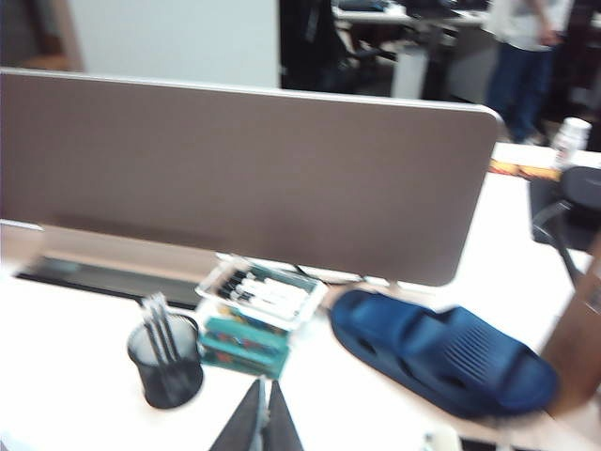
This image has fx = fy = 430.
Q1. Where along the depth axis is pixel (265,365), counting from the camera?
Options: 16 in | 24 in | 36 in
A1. 24 in

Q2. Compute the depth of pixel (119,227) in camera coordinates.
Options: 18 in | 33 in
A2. 33 in

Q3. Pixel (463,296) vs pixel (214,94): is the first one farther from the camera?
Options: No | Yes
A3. Yes

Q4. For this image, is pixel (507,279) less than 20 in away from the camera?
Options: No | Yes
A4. No

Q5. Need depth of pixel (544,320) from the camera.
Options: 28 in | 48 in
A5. 28 in

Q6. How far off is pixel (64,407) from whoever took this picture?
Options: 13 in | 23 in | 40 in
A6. 23 in

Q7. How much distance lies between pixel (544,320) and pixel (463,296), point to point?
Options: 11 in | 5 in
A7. 5 in

